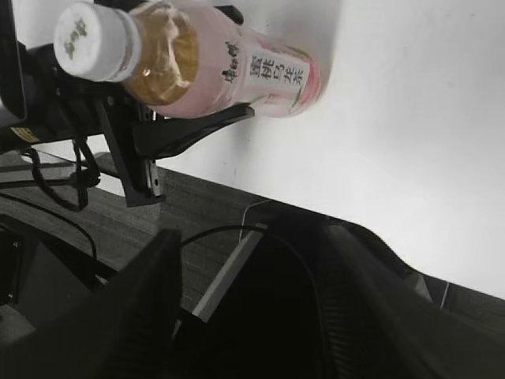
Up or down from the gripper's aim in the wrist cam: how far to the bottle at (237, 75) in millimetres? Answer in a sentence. In tool coordinates, the vertical delta from the gripper's pointing axis to the bottle at (237, 75) is 38 millimetres up.
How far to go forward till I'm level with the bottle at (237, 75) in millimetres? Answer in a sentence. Projected onto the approach axis, the distance from the fingertips to the bottle at (237, 75) comes to 103 millimetres.
